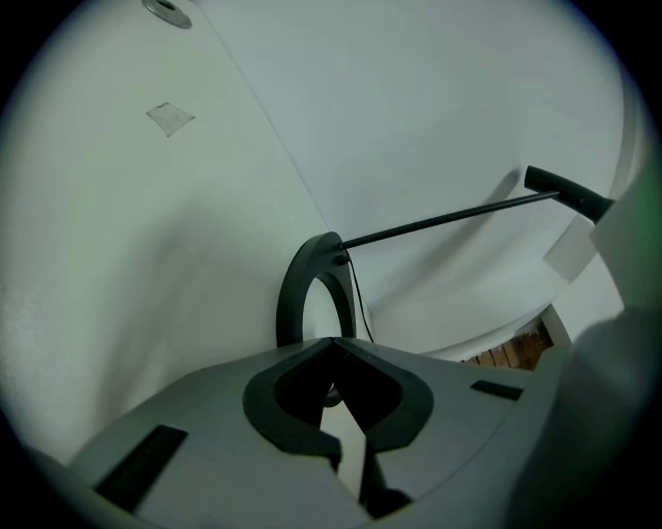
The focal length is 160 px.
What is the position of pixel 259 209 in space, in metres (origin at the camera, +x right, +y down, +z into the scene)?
(-0.053, -0.040, 0.107)

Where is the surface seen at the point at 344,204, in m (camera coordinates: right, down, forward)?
(0.022, -0.089, 0.227)

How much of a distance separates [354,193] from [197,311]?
223mm

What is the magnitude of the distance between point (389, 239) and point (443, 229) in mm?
105

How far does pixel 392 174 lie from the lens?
19.2cm

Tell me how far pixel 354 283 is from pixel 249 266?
0.238 m

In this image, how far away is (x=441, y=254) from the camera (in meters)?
0.286

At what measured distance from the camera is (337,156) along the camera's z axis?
0.180 meters

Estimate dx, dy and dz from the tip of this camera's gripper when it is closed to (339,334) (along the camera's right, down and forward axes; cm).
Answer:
(0.3, 3.5, 7.0)

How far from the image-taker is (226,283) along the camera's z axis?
0.070 m

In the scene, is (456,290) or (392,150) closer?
(392,150)

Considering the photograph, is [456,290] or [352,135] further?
[456,290]

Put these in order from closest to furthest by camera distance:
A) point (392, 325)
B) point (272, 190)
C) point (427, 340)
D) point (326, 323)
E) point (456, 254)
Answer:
point (272, 190), point (326, 323), point (456, 254), point (427, 340), point (392, 325)

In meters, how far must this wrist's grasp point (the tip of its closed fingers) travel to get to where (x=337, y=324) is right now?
0.075

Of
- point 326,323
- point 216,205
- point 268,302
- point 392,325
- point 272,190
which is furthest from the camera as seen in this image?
point 392,325

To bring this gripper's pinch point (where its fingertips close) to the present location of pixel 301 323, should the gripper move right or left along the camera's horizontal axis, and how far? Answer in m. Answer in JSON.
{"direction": "left", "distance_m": 0.027}

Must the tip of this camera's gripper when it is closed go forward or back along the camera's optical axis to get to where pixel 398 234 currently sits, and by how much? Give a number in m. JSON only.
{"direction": "forward", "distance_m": 0.071}

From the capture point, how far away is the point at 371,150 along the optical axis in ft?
0.565

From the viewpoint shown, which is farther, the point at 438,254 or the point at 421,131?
the point at 438,254

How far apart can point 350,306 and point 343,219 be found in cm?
13.6

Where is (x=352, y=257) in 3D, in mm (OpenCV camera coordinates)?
(42, -9, 298)

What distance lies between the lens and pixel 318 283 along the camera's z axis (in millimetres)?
159

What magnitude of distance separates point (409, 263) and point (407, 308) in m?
0.178

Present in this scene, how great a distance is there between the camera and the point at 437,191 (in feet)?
0.663

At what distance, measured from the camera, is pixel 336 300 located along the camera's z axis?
18.8cm

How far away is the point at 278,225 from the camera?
125 mm
